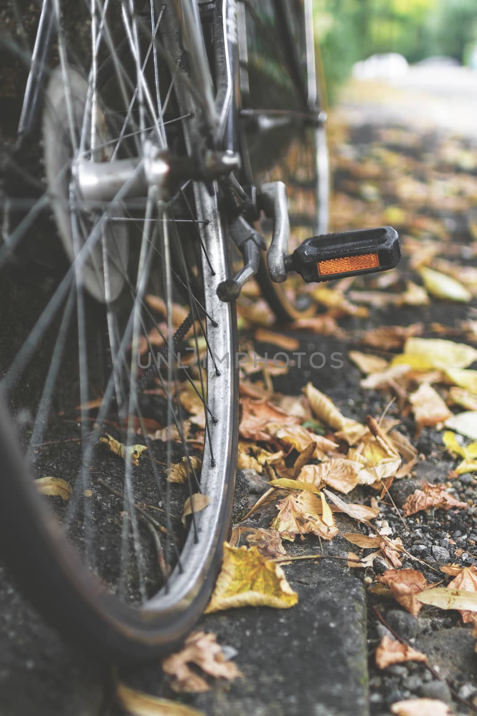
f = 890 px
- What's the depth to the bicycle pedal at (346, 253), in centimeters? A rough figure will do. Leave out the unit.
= 71
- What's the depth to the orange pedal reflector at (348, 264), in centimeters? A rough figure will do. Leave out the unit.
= 71
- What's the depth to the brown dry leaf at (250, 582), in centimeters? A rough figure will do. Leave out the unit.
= 65
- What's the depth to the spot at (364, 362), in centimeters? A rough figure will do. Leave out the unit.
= 102
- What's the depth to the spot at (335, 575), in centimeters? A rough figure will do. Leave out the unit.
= 68
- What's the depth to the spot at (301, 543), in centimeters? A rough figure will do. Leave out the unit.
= 72
